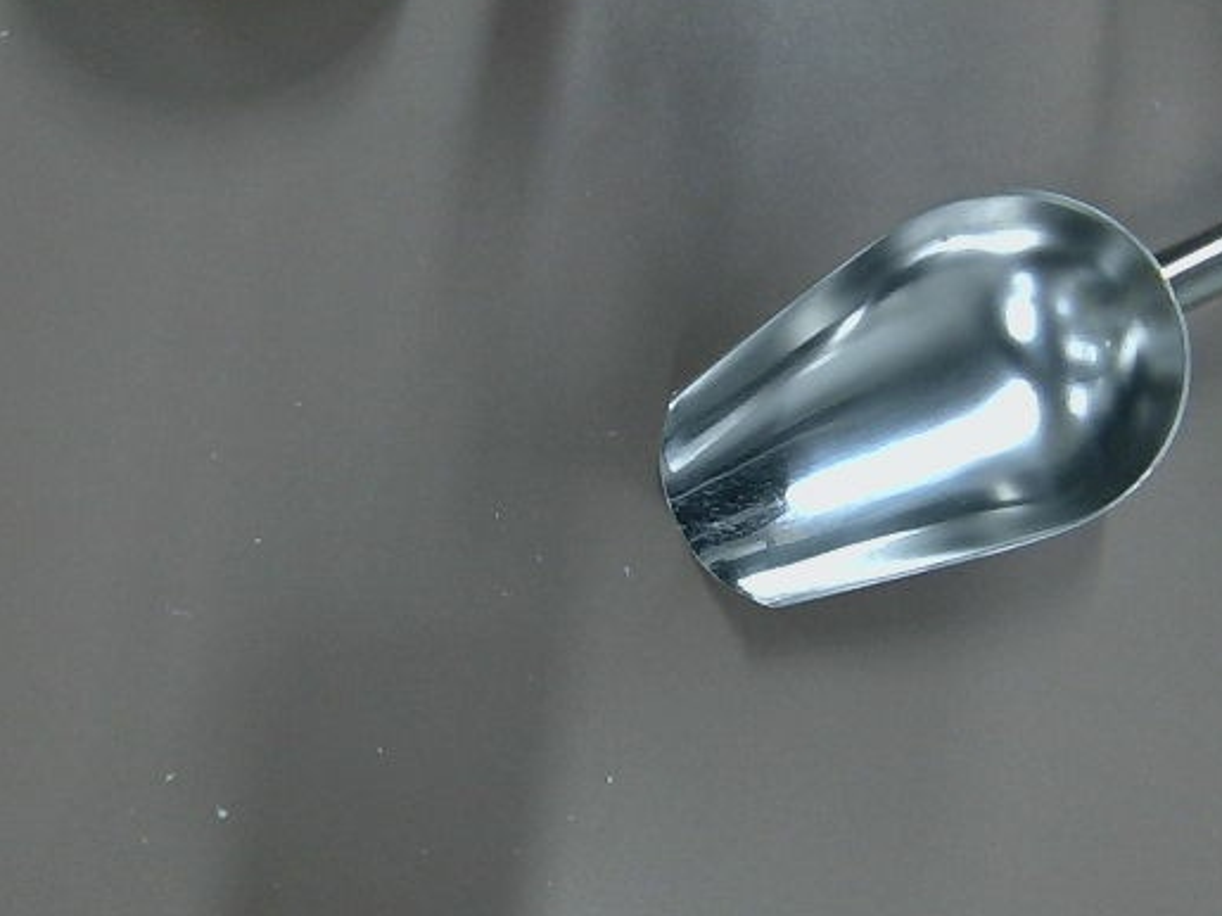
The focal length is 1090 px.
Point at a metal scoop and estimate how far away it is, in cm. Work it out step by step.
Position in the image: (976, 383)
Opposite edges: (983, 200), (1065, 530)
Size in pixels = √((1065 − 983)² + (530 − 200)²) = 340 px
Actual size ≈ 9.8 cm
Depth = focal length × actual size ÷ size in pixels = 1090 × 9.8 ÷ 340 = 31.4 cm
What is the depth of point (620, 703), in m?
0.339
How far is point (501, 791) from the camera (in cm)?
33.7
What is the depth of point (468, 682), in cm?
34.0
